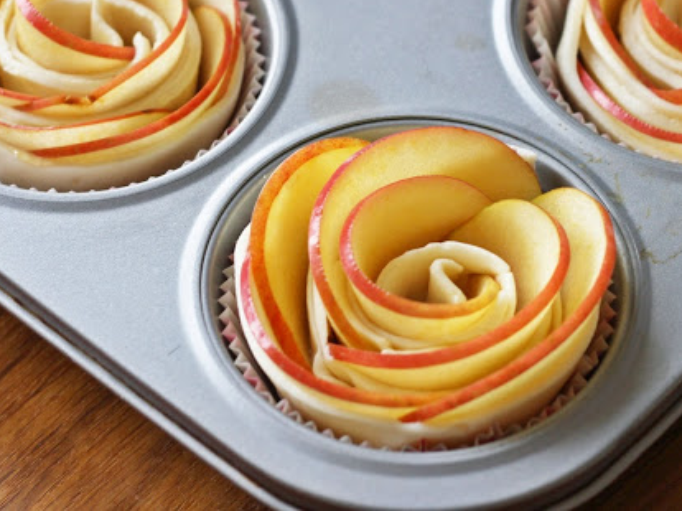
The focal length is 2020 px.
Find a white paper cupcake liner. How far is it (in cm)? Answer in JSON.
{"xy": [481, 437], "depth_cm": 32.6}
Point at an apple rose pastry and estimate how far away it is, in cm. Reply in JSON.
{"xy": [420, 285], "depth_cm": 33.9}
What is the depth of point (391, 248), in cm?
34.2
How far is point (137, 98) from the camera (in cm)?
36.6
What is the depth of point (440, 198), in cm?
34.1
